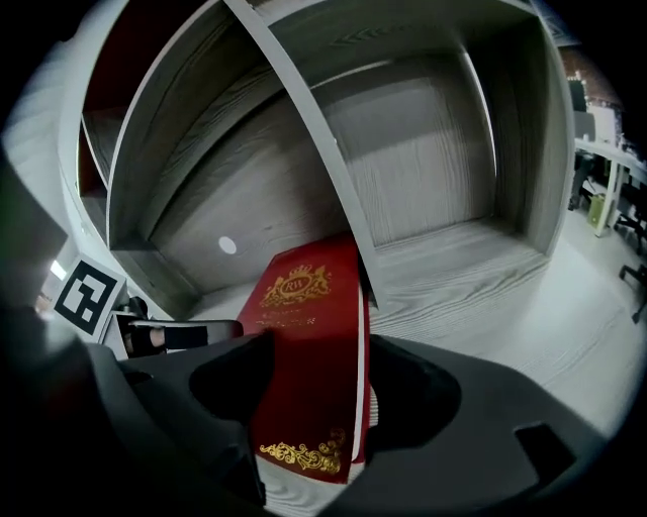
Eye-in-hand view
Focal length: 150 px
How far into the scene is pixel 411,211, counting from the camera in millimetres? Leave out the unit.
Answer: 215
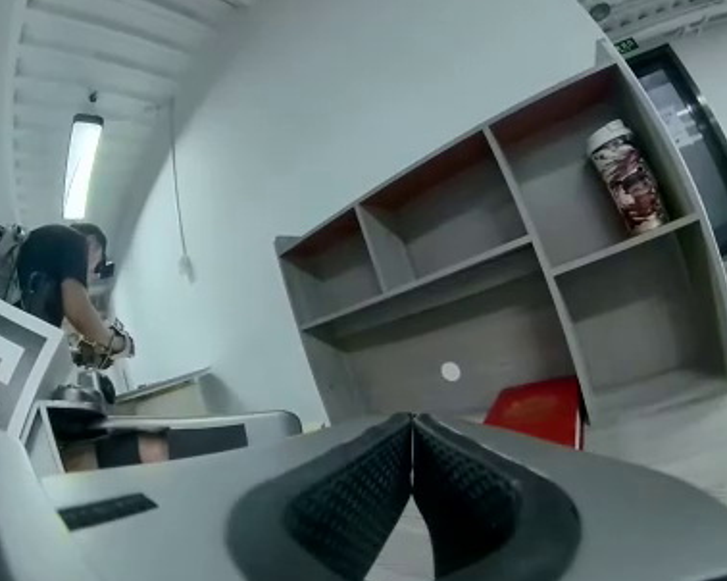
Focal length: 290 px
How far into the scene is pixel 658,129, counting from the camera in millimetres? Leave out the unit.
Answer: 245
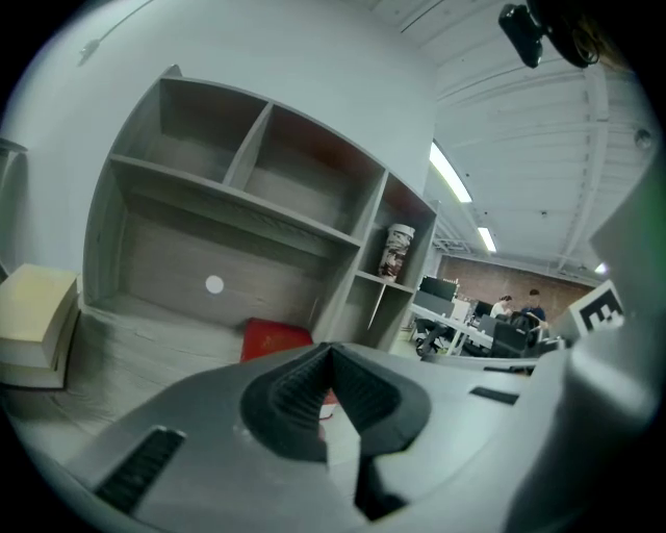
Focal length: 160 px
How far into the scene is pixel 214,158, counting from the camera in millimetres? Leave out the unit.
Answer: 288
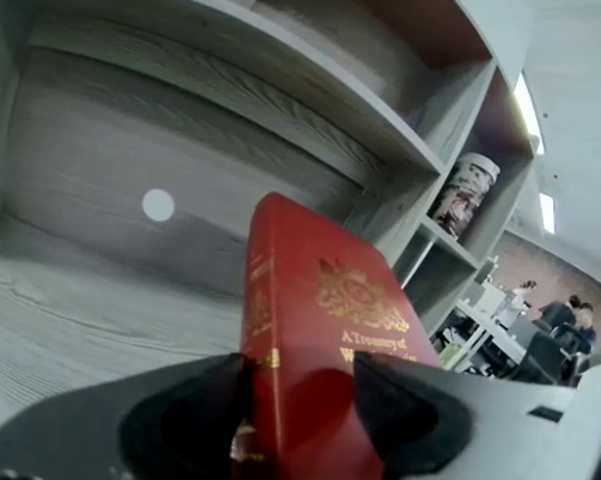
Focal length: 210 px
How far into the scene is pixel 164,87, counting from the camera in millimetres? Leave out the unit.
Answer: 218
